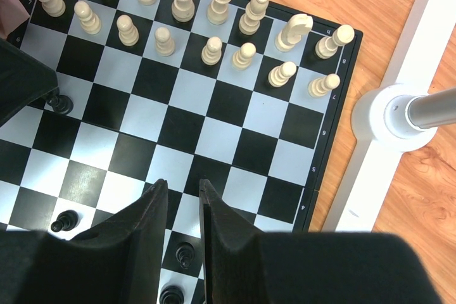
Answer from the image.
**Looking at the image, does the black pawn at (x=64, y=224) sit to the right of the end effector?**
no

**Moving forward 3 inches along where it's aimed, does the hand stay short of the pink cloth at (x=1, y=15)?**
yes

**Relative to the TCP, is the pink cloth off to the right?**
no

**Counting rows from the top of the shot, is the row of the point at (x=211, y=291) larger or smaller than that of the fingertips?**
larger

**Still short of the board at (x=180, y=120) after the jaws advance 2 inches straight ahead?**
yes

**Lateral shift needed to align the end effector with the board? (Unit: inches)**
left: 0.2

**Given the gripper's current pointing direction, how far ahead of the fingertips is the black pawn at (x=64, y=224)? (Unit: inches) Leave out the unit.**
0.4

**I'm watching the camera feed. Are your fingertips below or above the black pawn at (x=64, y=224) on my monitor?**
above

